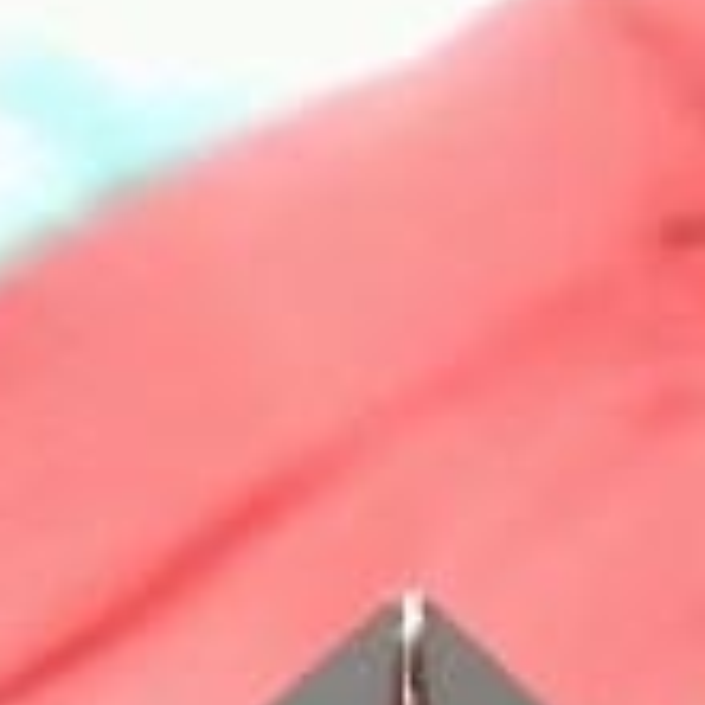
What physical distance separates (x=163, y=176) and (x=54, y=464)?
0.056 metres

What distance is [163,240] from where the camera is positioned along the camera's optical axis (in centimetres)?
28.3

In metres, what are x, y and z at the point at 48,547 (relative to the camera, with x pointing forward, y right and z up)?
(0.280, -0.055, -0.035)

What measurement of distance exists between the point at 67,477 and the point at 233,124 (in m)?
0.071

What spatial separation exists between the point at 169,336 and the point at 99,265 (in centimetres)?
1.9

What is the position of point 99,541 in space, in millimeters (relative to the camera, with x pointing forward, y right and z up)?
(285, -47, -35)

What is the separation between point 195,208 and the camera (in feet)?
0.935

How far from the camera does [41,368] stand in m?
0.276

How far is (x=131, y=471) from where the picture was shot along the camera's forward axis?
0.286 metres

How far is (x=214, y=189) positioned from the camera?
0.286 meters

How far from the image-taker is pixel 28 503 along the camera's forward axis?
0.277 meters

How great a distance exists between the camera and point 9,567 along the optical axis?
277 millimetres

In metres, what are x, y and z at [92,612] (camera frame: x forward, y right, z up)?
(0.287, -0.048, -0.048)

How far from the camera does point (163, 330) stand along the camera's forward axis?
0.285 meters

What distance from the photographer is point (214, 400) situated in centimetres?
29.2
